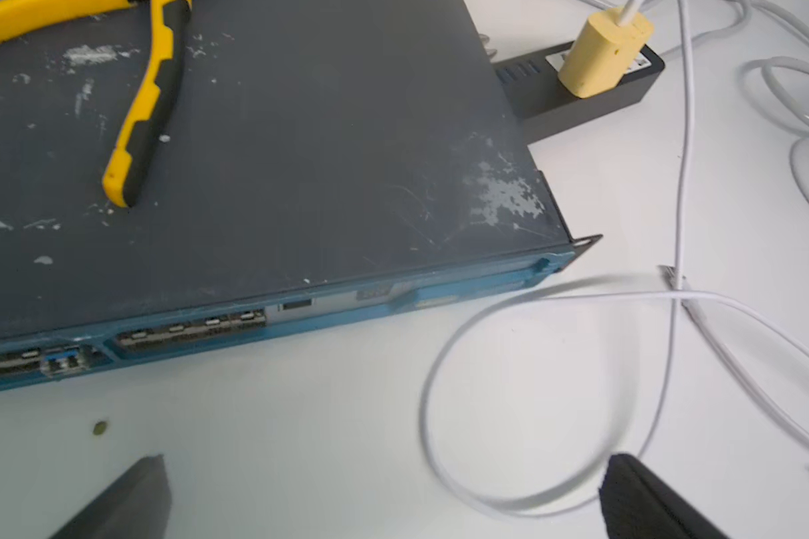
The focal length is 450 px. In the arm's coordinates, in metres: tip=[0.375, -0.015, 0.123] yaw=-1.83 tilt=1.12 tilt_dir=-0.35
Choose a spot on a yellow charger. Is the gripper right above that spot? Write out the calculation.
Yellow charger: pixel (614, 38)
Where the gripper would land: (338, 522)
Gap right in the picture ≈ 0.148 m
Gap up in the picture ≈ 0.226 m
Picture right, in the arm's axes = (cos(yaw), sin(yaw)) = (cos(-1.83), sin(-1.83)) = (-0.256, -0.967)
Picture up, in the arm's axes = (-sin(yaw), cos(yaw)) = (0.967, -0.256)
Move = gap right × picture right + gap up × picture up = 0.148 × (-0.256, -0.967) + 0.226 × (0.967, -0.256) = (0.181, -0.201) m
Target = tip + move = (0.375, -0.015) + (0.181, -0.201) = (0.556, -0.216) m
Distance to move = √(0.181² + (-0.201)²) = 0.270 m
Lined up (within 0.02 m)? 0.270 ≥ 0.02, so no
